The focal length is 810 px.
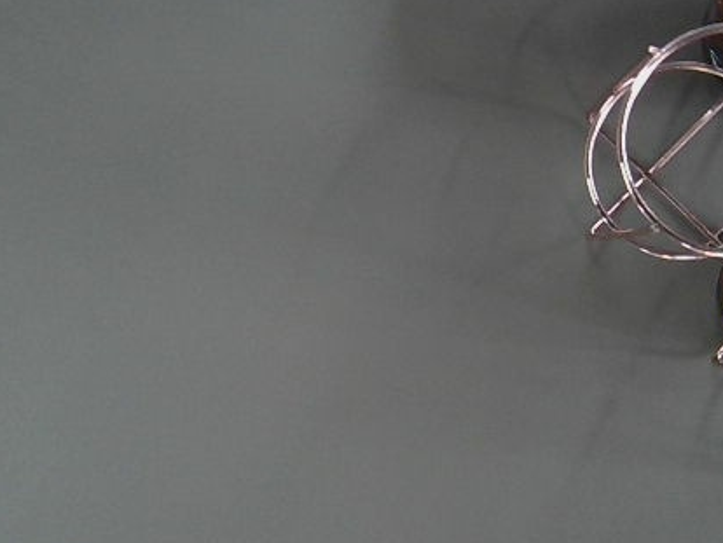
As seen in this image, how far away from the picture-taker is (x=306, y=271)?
420 mm

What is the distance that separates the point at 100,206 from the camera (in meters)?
0.427

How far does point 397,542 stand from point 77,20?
31.6cm

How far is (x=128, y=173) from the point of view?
0.426 m

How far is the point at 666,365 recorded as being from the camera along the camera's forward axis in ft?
1.342

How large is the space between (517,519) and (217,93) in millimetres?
268

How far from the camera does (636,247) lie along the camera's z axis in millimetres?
411

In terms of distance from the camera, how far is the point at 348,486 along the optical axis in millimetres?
416

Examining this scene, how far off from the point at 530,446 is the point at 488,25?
0.715 feet

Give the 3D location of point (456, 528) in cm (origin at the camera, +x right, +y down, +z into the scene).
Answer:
(4.9, 13.1, 41.3)

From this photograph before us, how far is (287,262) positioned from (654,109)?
0.205m

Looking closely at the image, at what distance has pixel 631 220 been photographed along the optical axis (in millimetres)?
412

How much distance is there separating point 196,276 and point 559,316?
0.188m

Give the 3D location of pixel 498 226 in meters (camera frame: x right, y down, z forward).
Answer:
(0.071, -0.023, 0.416)

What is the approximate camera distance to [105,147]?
427 millimetres

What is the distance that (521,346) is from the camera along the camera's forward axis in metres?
0.413

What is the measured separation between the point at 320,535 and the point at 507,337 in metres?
0.139

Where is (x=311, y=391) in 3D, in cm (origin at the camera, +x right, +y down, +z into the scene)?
(-2.5, 6.2, 41.9)
